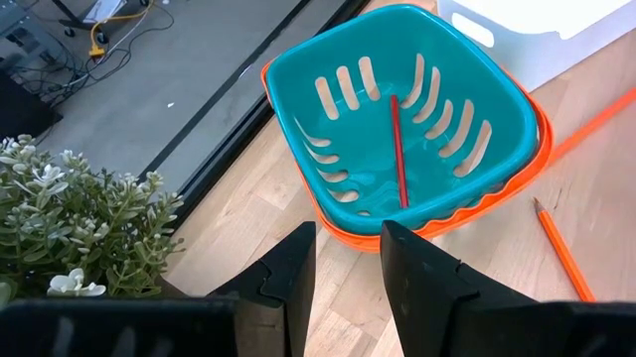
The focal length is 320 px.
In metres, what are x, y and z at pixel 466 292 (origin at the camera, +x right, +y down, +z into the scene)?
(0.028, 0.021, 0.062)

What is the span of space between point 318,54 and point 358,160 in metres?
0.119

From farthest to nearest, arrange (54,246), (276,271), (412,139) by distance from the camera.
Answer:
(412,139), (54,246), (276,271)

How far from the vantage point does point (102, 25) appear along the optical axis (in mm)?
2815

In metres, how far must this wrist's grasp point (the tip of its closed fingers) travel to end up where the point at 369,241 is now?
0.097

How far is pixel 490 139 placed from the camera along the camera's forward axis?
0.259 meters

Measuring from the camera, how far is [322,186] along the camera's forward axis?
0.721 feet

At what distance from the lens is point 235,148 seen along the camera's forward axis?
38.5cm

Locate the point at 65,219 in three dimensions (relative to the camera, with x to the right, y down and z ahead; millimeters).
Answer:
(-136, 20, 169)

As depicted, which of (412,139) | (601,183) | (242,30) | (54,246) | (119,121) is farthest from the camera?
(242,30)

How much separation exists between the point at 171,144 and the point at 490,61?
1862mm

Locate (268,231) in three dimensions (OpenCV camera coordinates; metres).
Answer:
(-0.053, 0.050, 0.327)

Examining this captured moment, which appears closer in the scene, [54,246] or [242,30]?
[54,246]

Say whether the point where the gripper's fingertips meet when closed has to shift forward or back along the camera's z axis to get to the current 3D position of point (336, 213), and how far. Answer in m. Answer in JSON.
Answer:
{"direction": "forward", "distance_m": 0.099}

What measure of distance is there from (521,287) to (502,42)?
21.8cm

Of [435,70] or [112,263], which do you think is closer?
[112,263]

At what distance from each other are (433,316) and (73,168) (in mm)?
218

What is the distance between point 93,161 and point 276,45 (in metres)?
1.338

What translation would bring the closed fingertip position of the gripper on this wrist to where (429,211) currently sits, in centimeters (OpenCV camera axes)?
(5.9, 0.0, 9.4)

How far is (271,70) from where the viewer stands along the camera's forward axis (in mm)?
304

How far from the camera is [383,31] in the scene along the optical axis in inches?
13.03

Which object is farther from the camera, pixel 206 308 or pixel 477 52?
pixel 477 52

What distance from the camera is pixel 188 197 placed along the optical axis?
0.362 m

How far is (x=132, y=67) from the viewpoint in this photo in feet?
7.863

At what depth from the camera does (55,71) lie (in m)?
2.489

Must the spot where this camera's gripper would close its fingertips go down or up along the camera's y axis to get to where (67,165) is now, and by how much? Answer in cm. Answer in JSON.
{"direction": "up", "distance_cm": 2.9}

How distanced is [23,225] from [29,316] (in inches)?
6.36
